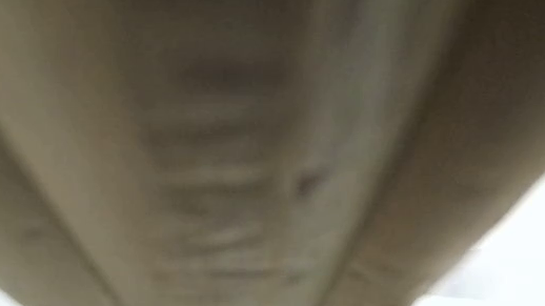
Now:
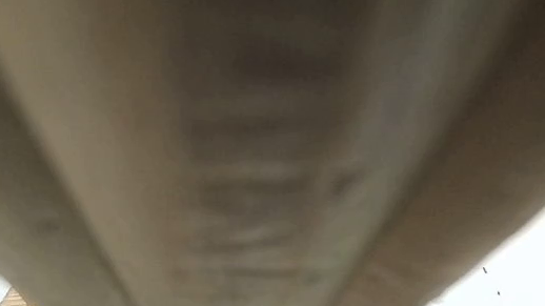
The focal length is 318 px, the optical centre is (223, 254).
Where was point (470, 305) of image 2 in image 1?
out of view
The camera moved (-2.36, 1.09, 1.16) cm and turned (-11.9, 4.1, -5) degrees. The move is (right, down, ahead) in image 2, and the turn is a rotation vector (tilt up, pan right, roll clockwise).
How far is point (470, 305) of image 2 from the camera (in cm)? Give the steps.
In image 1: out of view, so can't triangulate
Estimated depth ≈ 22.6 cm
